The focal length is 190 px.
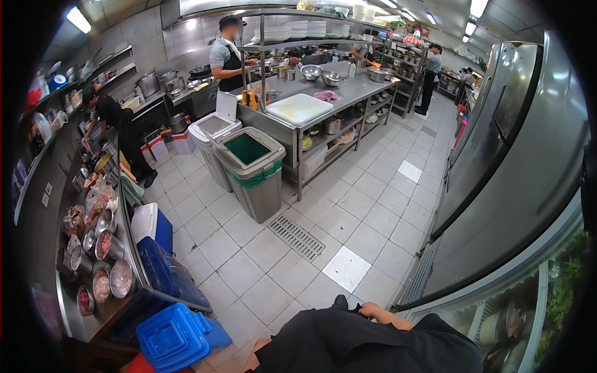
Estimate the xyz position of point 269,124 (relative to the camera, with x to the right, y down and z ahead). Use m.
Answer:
(-0.279, -0.495, 1.390)

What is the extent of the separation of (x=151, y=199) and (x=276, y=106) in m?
1.94

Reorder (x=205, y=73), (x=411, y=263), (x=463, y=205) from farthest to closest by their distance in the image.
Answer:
1. (x=205, y=73)
2. (x=411, y=263)
3. (x=463, y=205)

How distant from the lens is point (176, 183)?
7.145ft

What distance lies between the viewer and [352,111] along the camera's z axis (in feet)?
7.60

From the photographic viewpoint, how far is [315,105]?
1326 mm

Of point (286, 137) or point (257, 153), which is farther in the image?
point (257, 153)

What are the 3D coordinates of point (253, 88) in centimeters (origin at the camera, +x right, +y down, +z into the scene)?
(-43.0, -82.1, 137.3)

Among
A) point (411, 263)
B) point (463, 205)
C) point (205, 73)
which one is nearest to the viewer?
point (463, 205)

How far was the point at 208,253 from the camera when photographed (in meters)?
1.51

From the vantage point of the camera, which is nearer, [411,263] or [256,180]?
[256,180]

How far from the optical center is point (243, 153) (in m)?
1.58

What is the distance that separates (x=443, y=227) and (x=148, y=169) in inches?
147.54

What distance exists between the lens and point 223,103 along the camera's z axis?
65.12 inches

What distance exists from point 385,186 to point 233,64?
7.564 feet

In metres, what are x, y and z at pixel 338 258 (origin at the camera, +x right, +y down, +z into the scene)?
(0.281, 0.604, 1.552)

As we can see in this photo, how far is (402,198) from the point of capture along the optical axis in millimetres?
2054

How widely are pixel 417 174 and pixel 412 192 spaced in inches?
14.86

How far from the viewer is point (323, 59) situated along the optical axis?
4.06 meters

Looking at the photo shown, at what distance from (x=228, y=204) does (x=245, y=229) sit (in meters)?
0.37

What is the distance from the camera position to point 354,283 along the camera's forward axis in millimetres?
1413

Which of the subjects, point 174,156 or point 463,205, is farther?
point 174,156

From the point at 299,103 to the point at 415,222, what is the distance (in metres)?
1.67
